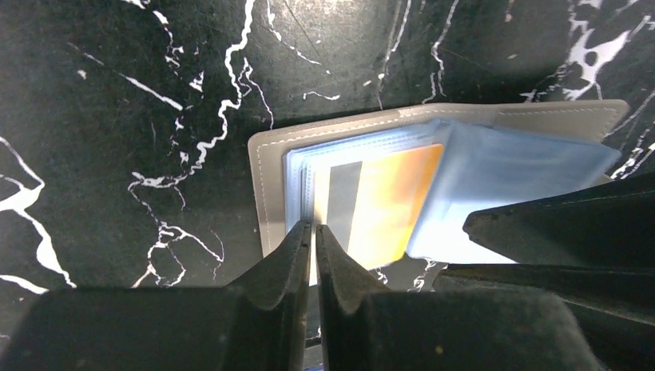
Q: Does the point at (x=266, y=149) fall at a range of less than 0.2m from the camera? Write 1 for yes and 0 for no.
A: 1
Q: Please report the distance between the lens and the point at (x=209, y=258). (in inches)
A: About 6.5in from the camera.
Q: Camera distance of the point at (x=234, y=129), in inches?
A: I'd estimate 4.7in.
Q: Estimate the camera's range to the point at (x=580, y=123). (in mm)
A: Depth: 160mm.
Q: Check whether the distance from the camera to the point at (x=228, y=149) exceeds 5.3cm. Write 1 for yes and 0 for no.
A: 1
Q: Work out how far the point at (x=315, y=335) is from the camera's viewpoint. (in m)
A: The depth is 0.286m.
